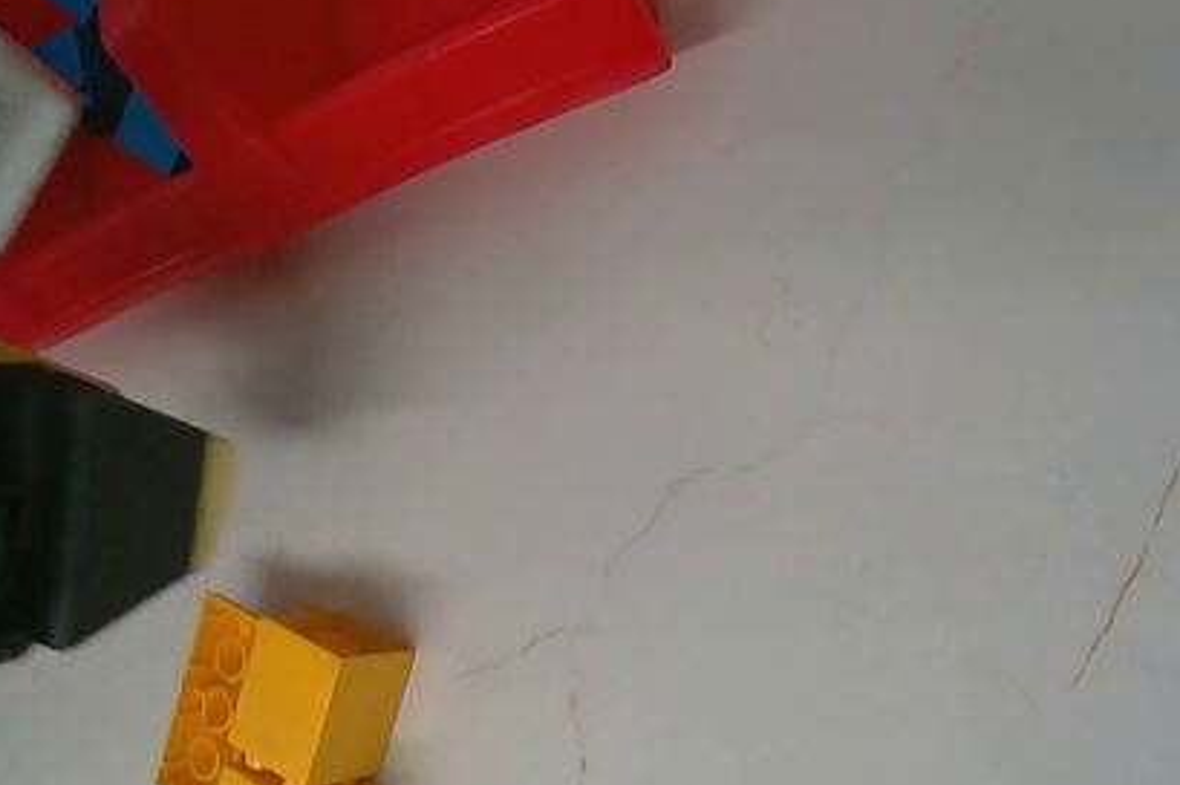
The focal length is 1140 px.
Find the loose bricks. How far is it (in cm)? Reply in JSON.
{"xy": [295, 740], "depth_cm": 30.4}
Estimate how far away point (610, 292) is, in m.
0.298
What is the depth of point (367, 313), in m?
0.340
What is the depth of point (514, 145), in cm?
31.6
